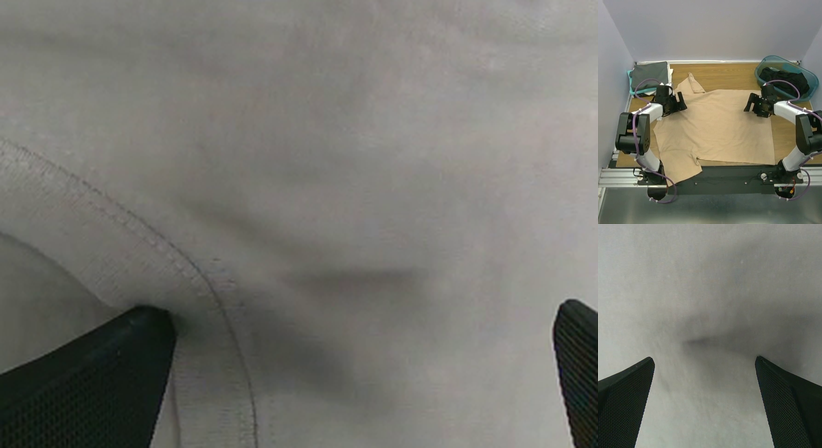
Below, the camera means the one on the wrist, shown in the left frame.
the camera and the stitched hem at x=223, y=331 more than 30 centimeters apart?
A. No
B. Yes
A
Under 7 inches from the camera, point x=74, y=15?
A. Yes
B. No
A
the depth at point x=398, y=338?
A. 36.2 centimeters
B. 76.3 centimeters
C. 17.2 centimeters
C
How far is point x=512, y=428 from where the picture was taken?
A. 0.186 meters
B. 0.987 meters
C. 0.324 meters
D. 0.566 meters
A
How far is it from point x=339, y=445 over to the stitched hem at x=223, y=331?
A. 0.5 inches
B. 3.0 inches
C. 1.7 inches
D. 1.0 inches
C
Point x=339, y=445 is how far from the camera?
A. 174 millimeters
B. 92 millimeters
A
